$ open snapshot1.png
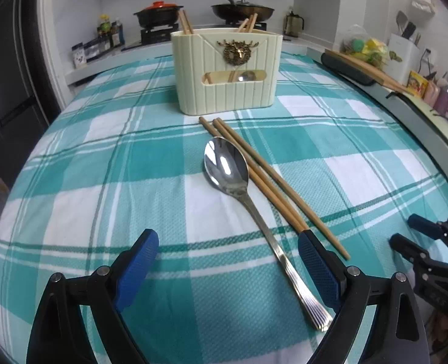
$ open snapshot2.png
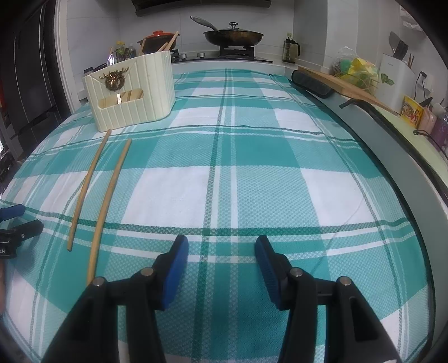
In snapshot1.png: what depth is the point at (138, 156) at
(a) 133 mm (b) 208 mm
(b)
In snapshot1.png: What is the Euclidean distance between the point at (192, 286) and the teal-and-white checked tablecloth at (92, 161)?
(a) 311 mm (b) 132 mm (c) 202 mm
(c)
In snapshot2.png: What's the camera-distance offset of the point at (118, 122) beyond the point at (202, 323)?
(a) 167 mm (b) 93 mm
(a)
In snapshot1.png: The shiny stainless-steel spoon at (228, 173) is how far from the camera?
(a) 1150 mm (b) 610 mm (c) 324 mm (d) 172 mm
(d)
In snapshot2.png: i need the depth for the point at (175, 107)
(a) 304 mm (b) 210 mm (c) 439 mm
(a)
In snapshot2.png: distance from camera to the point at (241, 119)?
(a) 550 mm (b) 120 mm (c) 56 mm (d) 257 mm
(d)
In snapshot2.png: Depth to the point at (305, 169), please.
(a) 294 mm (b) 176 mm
(b)
